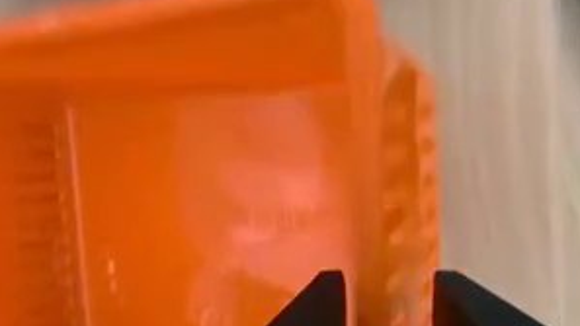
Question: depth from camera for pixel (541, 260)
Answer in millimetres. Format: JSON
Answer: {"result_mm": 207}

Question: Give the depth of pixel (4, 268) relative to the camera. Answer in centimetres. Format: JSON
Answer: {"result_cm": 20.2}

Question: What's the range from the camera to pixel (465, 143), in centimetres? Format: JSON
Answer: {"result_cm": 20.9}

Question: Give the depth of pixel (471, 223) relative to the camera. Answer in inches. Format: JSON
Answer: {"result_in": 8.3}

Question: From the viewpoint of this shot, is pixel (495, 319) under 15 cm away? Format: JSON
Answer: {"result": true}

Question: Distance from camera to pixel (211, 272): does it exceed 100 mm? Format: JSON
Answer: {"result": true}

